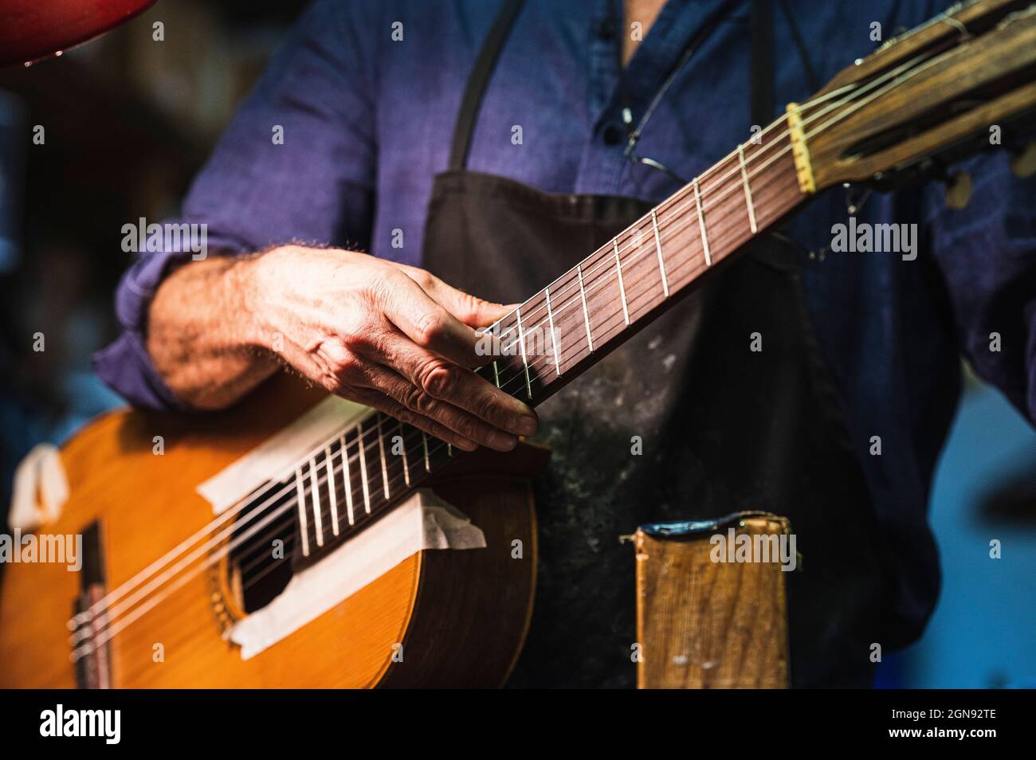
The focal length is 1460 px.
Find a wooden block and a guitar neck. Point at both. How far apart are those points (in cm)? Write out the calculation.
Wooden block: at (711, 610), depth ~ 103.2 cm
Guitar neck: at (558, 332), depth ~ 108.8 cm
Gap across the image ~ 22.6 cm
Depth gap = 108.8 - 103.2 = 5.6 cm
Straight-line distance = sqrt(gap across the image**2 + depth gap**2) = sqrt(22.6**2 + 5.6**2) = 23.3 cm
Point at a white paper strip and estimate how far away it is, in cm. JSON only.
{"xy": [356, 567], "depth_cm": 117.6}
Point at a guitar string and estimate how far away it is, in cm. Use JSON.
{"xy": [670, 201], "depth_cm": 105.7}
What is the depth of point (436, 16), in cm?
140.7
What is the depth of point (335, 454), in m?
1.22
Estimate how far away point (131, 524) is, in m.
1.42
